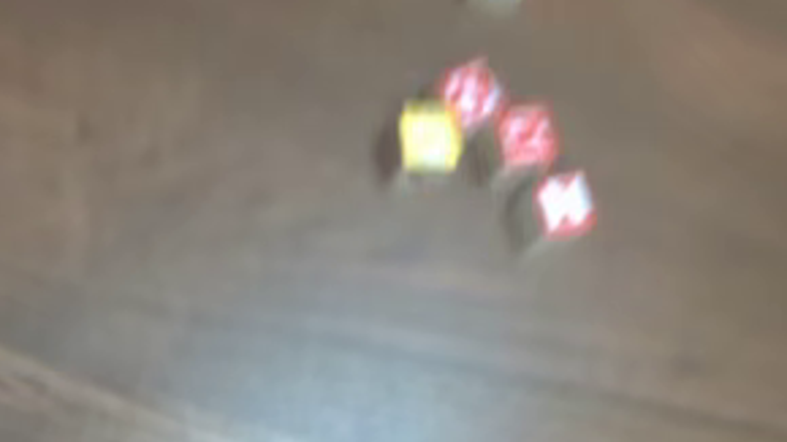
What vertical direction in the picture is the yellow block at x=430, y=131 from the wooden block at x=554, y=199, up or down?
=> Up.
which way does the yellow block at x=430, y=131 need to move to get to the wooden block at x=554, y=199? left or right?
=> Right.
is the wooden block at x=554, y=199 too wide for a gripper opening of 2 cm?
=> Yes.
